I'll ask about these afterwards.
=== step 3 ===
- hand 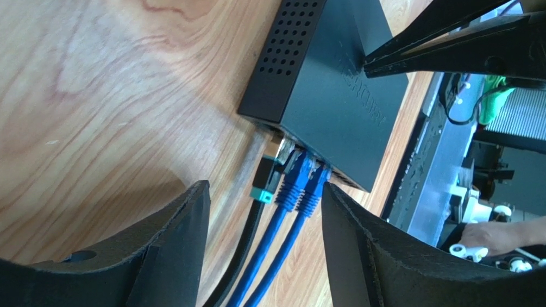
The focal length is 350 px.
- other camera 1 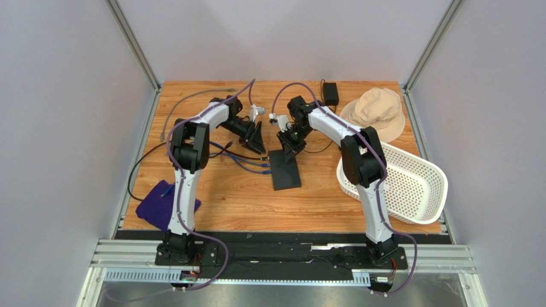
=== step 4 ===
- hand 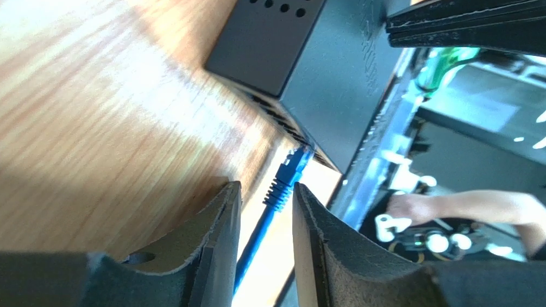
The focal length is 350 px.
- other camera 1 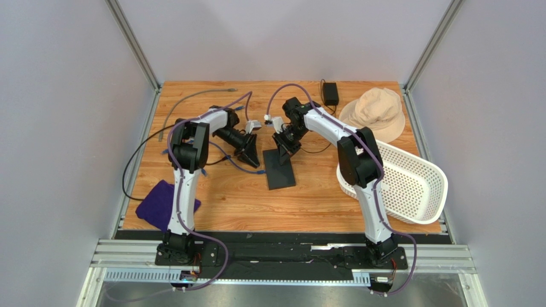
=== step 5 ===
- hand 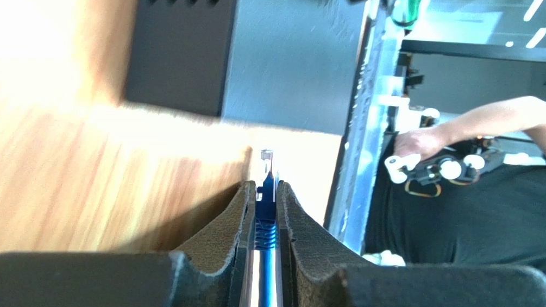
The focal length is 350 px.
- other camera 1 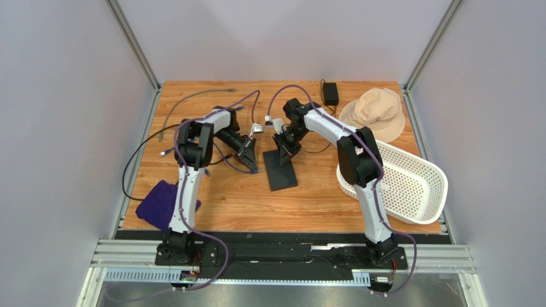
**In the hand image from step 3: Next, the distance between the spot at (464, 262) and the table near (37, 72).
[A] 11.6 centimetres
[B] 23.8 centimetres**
A

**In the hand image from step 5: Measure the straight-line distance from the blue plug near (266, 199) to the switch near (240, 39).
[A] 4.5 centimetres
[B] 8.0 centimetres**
B

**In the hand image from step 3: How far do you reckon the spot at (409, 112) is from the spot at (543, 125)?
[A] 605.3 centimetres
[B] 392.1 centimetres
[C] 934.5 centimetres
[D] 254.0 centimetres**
B

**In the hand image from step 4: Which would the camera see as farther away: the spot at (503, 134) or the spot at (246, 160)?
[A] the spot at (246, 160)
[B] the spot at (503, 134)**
B

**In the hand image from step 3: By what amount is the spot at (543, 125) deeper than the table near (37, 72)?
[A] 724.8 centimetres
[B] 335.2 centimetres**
B

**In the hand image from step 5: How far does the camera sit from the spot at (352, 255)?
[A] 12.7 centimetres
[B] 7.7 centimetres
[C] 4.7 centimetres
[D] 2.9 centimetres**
B

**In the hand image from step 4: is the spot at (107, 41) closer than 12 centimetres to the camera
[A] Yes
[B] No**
A

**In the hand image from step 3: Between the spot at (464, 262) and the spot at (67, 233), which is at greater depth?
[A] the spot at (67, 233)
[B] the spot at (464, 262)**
A

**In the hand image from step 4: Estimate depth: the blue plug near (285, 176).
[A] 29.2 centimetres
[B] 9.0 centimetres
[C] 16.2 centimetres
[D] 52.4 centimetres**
C

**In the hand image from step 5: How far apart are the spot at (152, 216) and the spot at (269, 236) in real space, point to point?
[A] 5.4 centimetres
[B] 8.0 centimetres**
A

